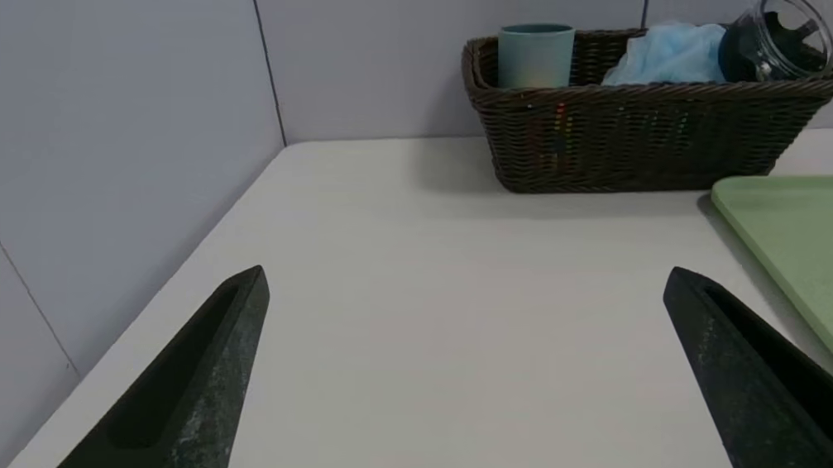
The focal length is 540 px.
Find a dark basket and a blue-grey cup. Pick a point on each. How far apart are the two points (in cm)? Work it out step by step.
Dark basket: pixel (584, 137), depth ≈ 43.7 cm
Blue-grey cup: pixel (536, 44), depth ≈ 49.3 cm
Difference in the image plane ≈ 10.7 cm
Depth difference = 49.3 - 43.7 = 5.6 cm
Total distance = √(difference in the image plane² + depth difference²) = √(10.7² + 5.6²) = 12.1 cm
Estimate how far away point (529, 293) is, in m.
0.349
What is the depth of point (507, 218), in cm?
42.8
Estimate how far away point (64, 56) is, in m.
0.318
